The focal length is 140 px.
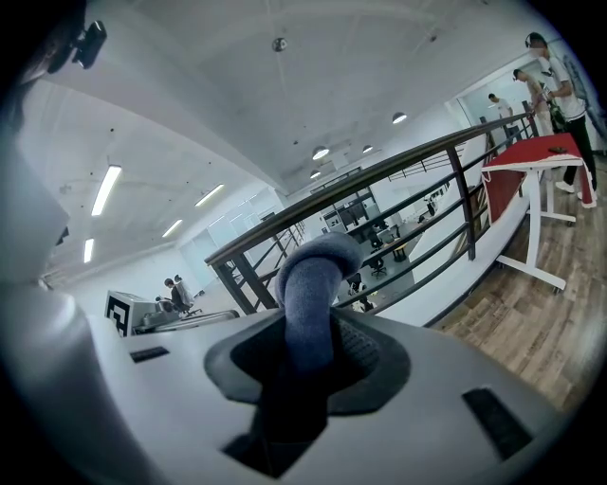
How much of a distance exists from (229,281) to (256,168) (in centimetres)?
268.5

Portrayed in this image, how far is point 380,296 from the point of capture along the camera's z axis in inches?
142.79

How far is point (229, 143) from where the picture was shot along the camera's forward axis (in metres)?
1.535

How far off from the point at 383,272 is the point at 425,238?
11.552 ft

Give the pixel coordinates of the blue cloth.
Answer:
(310, 276)

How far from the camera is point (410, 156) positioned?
601 millimetres

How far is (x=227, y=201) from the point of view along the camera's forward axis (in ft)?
18.324

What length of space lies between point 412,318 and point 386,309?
19.1cm

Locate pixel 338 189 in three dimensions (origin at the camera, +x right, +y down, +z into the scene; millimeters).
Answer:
(158, -232, 646)

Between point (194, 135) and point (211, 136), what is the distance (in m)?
0.201

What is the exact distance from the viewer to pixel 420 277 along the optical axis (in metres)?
2.411

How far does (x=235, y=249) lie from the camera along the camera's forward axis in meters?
0.700

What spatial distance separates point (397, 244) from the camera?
0.721 metres

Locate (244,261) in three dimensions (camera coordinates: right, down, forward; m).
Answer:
(-0.321, 0.122, 0.725)

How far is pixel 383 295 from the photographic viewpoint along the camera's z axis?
3614 millimetres
